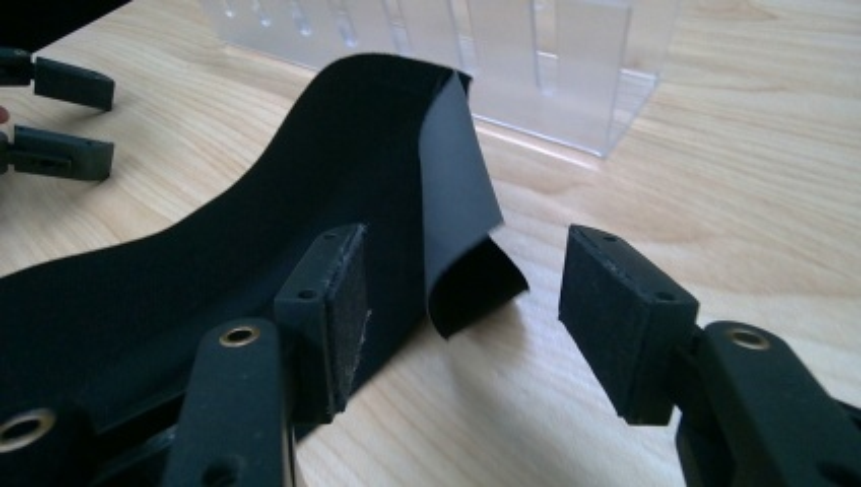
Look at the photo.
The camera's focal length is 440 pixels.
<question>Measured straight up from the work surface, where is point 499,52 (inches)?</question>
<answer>Roughly 1.6 inches</answer>
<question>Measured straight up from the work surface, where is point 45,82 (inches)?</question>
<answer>Roughly 1.3 inches</answer>
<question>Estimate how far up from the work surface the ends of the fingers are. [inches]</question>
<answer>Roughly 2.1 inches</answer>
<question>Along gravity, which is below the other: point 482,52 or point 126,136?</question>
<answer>Point 126,136</answer>
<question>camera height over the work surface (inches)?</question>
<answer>Roughly 5.8 inches</answer>
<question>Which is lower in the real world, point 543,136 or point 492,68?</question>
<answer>Point 543,136</answer>
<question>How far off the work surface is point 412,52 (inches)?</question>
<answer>Roughly 1.2 inches</answer>
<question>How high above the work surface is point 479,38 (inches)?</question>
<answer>Roughly 1.8 inches</answer>
